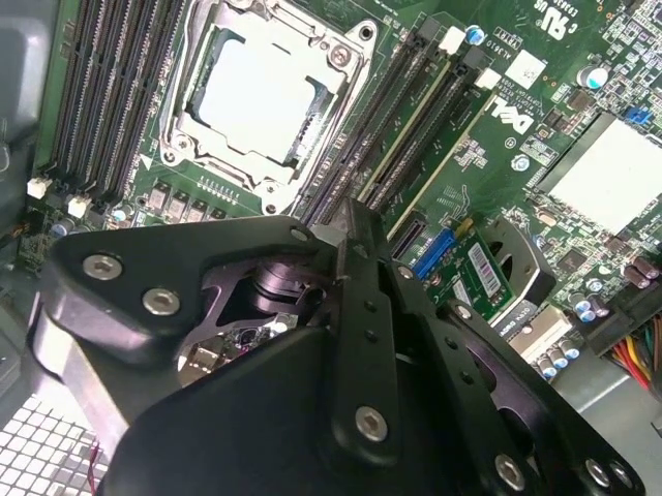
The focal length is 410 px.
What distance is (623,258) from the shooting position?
0.217 meters

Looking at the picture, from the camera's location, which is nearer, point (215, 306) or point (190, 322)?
point (190, 322)

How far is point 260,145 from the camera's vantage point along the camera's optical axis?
0.626ft

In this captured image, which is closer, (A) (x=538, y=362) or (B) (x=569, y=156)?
(B) (x=569, y=156)

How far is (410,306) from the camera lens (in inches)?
4.49

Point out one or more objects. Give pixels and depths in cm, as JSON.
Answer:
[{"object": "processor socket", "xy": [258, 99], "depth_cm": 18.0}]

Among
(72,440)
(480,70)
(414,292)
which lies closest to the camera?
(414,292)

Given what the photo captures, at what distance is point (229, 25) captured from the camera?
166mm

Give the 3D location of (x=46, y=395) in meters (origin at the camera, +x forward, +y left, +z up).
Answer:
(0.078, 0.055, -0.029)

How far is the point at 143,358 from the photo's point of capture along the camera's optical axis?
2.70 inches

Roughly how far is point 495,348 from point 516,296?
46mm

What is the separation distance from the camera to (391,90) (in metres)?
0.180

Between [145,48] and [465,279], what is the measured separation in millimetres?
173

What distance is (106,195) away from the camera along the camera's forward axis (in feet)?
0.695

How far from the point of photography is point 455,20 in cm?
16.6

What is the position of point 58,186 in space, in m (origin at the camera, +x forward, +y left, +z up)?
(0.201, 0.134, 0.029)

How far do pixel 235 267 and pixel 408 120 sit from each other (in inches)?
4.80

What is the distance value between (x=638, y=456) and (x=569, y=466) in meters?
0.169
